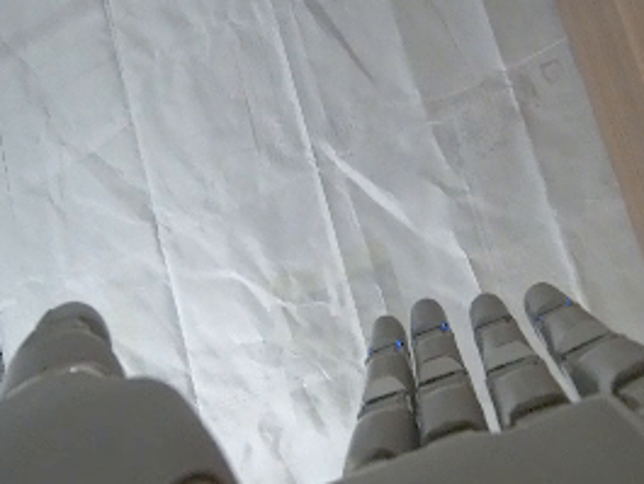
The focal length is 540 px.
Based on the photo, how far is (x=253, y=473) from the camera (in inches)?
25.39

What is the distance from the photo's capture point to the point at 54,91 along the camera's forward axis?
85.8 cm

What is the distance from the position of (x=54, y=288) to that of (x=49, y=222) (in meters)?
0.090

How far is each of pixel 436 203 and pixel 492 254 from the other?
0.085 meters

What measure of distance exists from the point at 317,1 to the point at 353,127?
0.168 m

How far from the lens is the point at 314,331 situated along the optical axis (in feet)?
2.131

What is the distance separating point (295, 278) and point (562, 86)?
0.368m

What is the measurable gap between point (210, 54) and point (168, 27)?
81 millimetres

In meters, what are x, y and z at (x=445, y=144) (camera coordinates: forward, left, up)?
(0.636, -0.147, 0.102)

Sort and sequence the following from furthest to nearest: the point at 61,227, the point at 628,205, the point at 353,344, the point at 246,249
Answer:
the point at 61,227, the point at 246,249, the point at 353,344, the point at 628,205

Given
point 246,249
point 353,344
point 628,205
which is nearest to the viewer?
point 628,205

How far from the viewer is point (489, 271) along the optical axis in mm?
593

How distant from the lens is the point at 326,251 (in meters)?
0.663

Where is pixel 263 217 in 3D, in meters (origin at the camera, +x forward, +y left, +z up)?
(0.700, 0.072, 0.026)

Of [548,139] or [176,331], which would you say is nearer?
[548,139]

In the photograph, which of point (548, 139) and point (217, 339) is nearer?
point (548, 139)

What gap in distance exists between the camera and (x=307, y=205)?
26.87 inches

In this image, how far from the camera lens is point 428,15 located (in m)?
0.672

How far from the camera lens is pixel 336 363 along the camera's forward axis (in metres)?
0.634

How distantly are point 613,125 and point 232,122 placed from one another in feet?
1.506

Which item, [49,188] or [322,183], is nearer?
[322,183]

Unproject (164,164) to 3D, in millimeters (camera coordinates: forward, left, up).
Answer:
(768, 213, 94)

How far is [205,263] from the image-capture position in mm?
719
